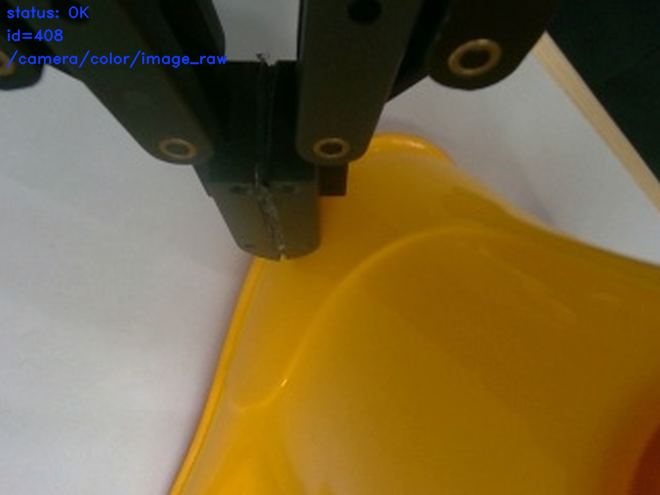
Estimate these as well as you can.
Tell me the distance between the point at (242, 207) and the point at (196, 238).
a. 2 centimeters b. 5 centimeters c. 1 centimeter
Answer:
b. 5 centimeters
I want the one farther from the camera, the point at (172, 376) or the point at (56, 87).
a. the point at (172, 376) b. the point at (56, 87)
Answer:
a. the point at (172, 376)
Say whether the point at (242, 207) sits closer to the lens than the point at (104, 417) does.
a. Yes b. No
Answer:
a. Yes
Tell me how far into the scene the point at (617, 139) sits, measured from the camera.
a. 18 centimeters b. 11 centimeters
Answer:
a. 18 centimeters
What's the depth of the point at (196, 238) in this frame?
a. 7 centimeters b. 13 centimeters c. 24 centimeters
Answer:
b. 13 centimeters
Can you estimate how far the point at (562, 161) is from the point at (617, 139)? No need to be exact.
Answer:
3 centimeters
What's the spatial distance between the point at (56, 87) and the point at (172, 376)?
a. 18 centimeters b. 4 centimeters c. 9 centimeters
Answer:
c. 9 centimeters
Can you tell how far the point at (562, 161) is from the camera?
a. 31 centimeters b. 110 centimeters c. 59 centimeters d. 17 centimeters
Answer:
d. 17 centimeters
